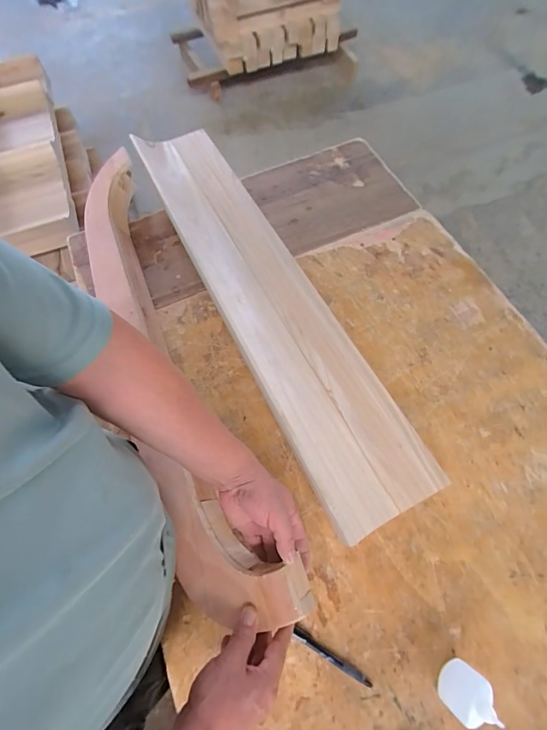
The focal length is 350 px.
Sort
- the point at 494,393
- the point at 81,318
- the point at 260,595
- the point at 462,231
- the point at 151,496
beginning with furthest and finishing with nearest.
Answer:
the point at 462,231 → the point at 494,393 → the point at 260,595 → the point at 151,496 → the point at 81,318

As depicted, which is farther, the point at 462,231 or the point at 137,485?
the point at 462,231

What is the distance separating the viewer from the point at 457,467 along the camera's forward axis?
1.775 ft

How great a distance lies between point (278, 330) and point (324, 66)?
1985 millimetres

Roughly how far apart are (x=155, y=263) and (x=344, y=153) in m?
0.518

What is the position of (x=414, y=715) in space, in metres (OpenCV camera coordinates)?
(0.169, 0.420, 0.422)

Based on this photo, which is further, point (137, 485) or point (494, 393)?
point (494, 393)

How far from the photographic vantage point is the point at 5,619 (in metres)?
0.165

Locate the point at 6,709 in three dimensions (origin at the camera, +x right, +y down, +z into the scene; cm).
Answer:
(-12.2, 15.8, 16.1)

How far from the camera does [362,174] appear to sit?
2.679ft

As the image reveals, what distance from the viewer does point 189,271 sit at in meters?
0.726

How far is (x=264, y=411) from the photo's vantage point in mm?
585

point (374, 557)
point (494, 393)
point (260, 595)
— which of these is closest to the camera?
point (260, 595)

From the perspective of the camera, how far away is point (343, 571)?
0.489m

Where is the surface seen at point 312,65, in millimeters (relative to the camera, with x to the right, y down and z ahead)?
(201, -1561, 1840)

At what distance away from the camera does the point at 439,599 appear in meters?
0.473

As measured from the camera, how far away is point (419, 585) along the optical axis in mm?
480

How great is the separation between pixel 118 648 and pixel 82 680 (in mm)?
32

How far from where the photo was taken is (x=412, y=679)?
0.436 meters

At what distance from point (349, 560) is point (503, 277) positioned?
5.186 ft

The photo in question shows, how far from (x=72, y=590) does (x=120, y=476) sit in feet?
0.304

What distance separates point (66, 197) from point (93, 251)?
1.343 ft

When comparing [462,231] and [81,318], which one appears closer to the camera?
[81,318]
